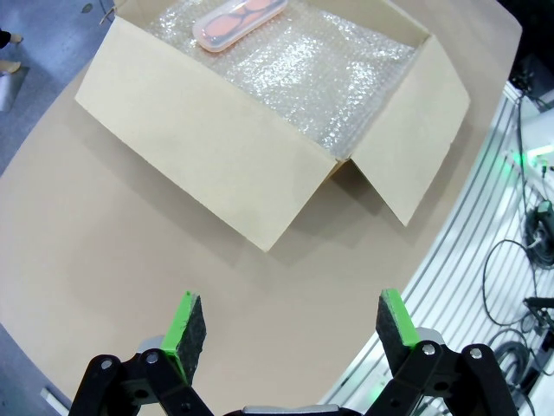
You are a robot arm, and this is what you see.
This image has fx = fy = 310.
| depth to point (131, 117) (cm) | 34.3 |
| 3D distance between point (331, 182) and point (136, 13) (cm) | 37.1 |
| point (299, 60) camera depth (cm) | 41.9 |
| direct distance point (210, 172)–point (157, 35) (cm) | 25.9 |
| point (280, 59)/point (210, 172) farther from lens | point (280, 59) |
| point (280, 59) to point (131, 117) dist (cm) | 22.4 |
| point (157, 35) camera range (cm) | 40.1 |
